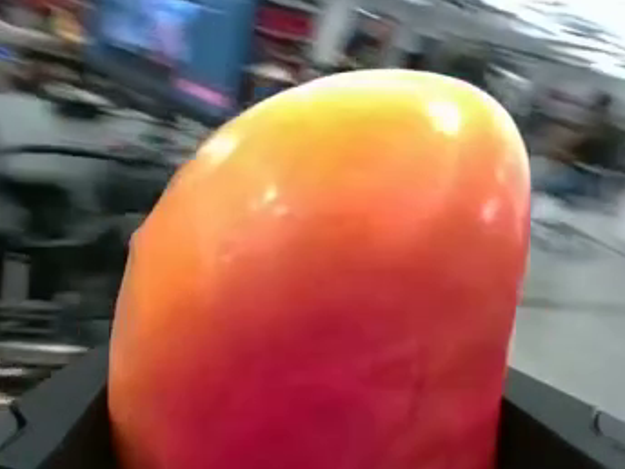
How far away does the spot at column 8, row 137 sit from the point where this was shot?
A: 106.8 cm B: 193.9 cm
A
I'd like the distance from the camera to the spot at column 396, row 293.
A: 1.3 cm B: 2.2 cm C: 6.7 cm D: 3.9 cm
C
How long would a straight line from the spot at column 595, row 22 to the spot at column 8, row 137 be?
A: 500.6 cm B: 1012.4 cm C: 247.5 cm
A
Need depth of the spot at column 291, row 239 from the camera.
A: 6.5 cm B: 13.8 cm
A
In this image, which is closer: the spot at column 544, row 309 or the spot at column 595, row 22?
A: the spot at column 544, row 309 B: the spot at column 595, row 22
A
